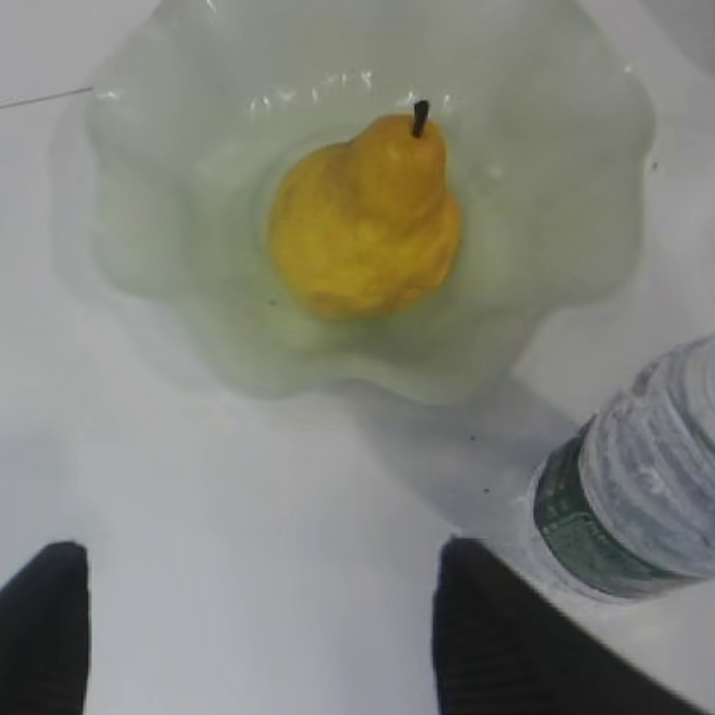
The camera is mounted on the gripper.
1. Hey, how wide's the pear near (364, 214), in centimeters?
7.2
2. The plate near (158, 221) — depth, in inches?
13.6
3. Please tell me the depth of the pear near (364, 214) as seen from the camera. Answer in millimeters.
296
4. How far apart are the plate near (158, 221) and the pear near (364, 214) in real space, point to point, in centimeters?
9.3
